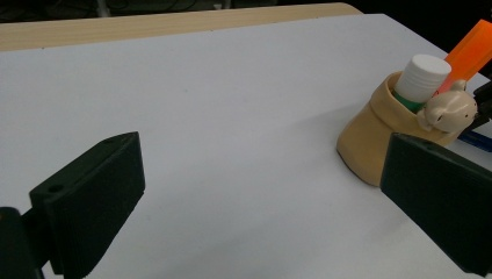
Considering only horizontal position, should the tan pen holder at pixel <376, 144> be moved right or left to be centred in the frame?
left
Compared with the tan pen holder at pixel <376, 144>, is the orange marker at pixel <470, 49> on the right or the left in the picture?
right
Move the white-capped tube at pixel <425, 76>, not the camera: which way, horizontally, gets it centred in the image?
left
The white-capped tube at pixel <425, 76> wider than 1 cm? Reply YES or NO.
YES
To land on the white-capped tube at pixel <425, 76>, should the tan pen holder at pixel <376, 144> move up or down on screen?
up
